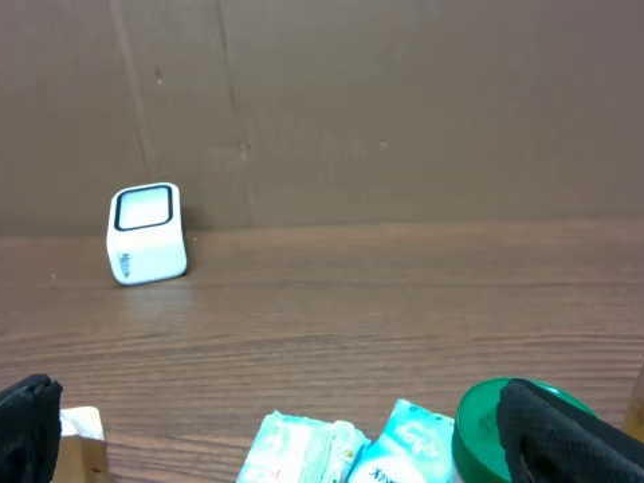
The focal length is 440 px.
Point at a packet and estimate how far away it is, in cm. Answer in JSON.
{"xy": [303, 451], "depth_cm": 26.7}
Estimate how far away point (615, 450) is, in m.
0.06
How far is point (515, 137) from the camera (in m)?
0.55
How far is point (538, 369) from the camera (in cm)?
33.7
